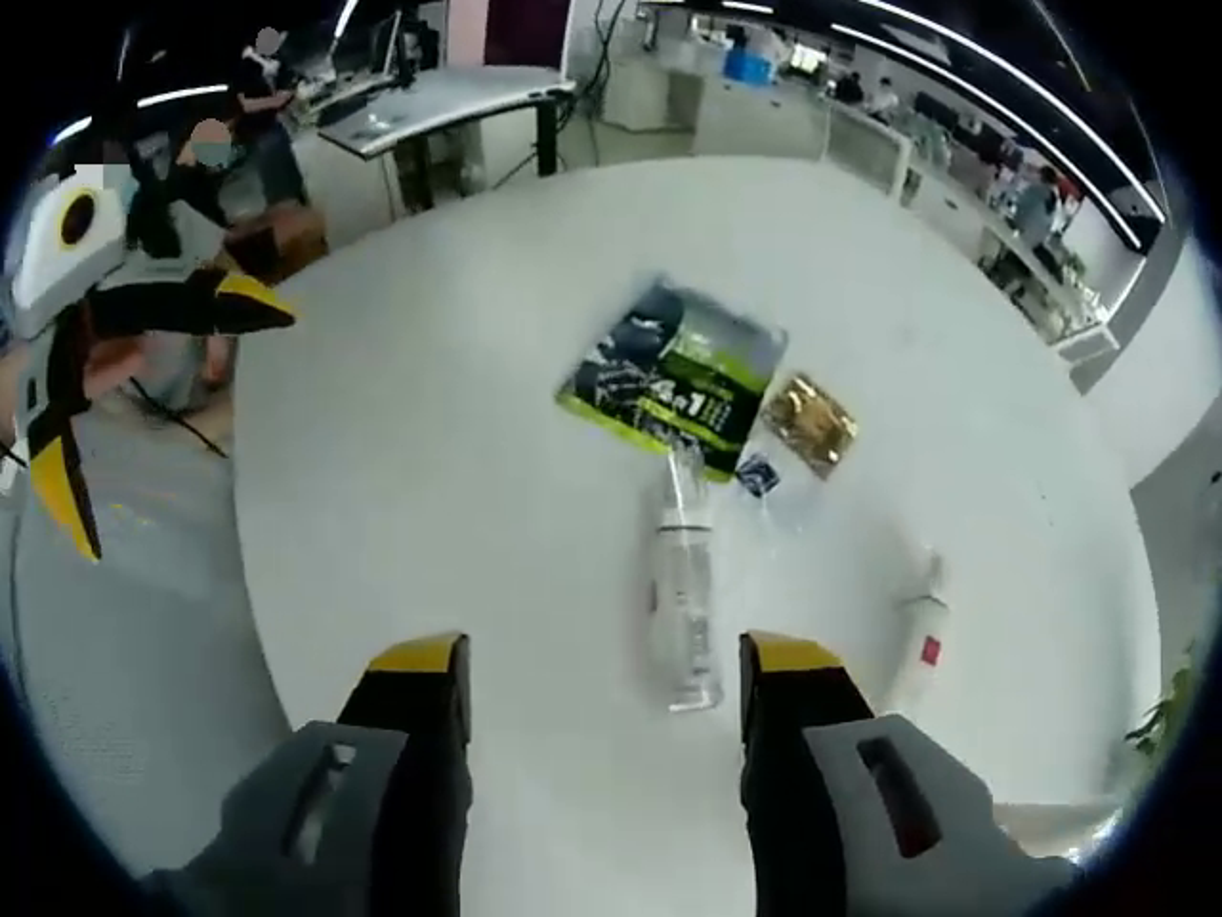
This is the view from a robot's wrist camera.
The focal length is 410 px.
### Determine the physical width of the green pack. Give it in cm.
11.7cm

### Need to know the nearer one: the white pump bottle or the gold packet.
The white pump bottle is nearer the lens.

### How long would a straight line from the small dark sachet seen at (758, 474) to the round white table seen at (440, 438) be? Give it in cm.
I'd say 19.1cm.

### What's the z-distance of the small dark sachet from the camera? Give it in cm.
It's about 22.8cm away.

